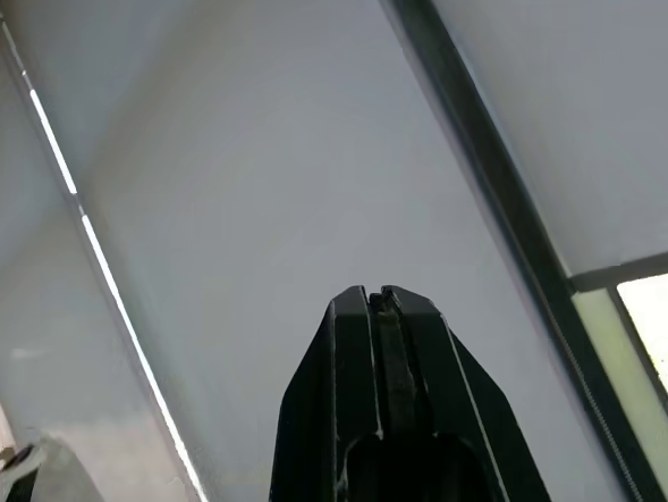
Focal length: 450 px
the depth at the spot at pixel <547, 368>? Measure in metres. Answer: 0.625 m.
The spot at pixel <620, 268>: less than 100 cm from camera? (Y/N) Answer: Y
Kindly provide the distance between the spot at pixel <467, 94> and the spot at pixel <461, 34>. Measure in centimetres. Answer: About 8.7 cm.
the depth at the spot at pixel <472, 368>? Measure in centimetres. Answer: Roughly 7.0 cm.
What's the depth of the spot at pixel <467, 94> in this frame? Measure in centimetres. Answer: The camera is 63.2 cm from the spot at pixel <467, 94>.
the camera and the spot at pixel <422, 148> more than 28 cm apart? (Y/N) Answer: Y
